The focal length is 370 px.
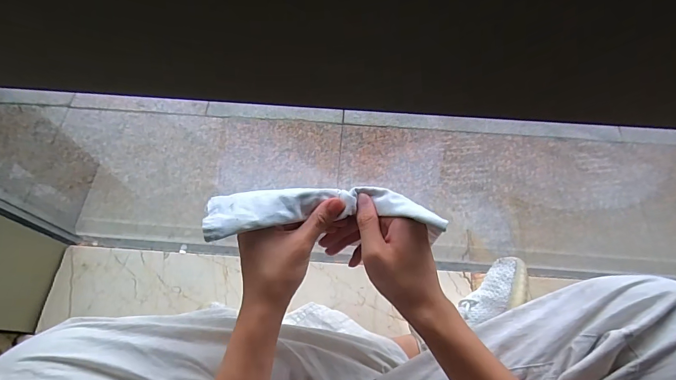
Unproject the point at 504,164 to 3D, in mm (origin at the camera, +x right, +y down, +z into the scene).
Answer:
(469, -72, 1034)

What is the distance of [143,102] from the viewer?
893 millimetres

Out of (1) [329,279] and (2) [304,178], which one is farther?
(2) [304,178]

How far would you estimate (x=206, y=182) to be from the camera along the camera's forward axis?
1006 millimetres

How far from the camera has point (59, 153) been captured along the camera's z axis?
1061 mm

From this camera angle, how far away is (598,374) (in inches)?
14.00

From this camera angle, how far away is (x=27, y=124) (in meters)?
1.093

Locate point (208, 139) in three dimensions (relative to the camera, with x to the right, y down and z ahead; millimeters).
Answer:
(-375, -146, 1068)

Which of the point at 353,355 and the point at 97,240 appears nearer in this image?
the point at 353,355

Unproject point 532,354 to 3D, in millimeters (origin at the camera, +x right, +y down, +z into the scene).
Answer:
(201, 170, 381)

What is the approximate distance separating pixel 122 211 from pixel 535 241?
3.491ft

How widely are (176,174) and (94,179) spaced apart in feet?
0.730

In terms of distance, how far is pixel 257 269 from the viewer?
13.03 inches

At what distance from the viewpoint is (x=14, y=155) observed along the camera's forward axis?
1.053 m

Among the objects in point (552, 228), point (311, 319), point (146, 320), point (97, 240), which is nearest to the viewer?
point (146, 320)

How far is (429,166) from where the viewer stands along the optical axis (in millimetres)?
1022

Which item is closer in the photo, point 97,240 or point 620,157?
point 97,240

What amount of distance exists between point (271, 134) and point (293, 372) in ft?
2.532

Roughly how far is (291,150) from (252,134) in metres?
0.130

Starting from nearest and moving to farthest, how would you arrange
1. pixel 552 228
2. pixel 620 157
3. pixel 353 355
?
pixel 353 355 < pixel 552 228 < pixel 620 157

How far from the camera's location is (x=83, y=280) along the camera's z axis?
23.74 inches

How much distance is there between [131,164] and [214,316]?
2.524 ft

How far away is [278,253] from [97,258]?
0.455 meters
